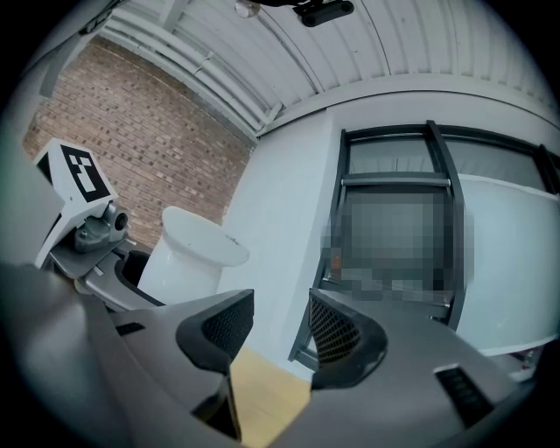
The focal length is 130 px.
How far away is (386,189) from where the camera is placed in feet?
2.788

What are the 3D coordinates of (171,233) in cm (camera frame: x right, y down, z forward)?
(-10.0, 0.8, 10.0)

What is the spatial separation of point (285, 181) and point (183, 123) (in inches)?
50.73

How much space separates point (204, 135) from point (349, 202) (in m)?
1.657

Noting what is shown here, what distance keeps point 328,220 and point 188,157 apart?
1477mm

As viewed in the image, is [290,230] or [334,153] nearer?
[290,230]

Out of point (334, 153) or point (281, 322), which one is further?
point (334, 153)

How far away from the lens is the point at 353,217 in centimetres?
96.0

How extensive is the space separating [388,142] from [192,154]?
2.000m

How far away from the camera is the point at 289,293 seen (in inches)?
26.91

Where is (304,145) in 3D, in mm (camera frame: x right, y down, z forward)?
(209, -706, 1073)

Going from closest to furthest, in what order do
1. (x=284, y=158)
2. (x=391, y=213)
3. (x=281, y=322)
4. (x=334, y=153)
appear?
(x=281, y=322) → (x=391, y=213) → (x=334, y=153) → (x=284, y=158)

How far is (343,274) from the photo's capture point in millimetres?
847

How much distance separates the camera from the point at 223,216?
58.37 inches

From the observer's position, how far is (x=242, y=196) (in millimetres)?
1382

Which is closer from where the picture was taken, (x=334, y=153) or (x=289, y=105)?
(x=334, y=153)

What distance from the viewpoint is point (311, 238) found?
2.481 ft

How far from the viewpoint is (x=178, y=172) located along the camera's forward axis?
1.075 m

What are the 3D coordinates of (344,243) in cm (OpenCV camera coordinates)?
(46.7, 14.1, 92.7)

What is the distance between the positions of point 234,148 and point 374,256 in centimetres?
185.4

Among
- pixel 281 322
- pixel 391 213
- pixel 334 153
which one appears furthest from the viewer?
pixel 334 153

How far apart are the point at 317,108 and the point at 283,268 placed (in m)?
1.620

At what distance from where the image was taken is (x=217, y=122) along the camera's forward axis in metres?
1.276
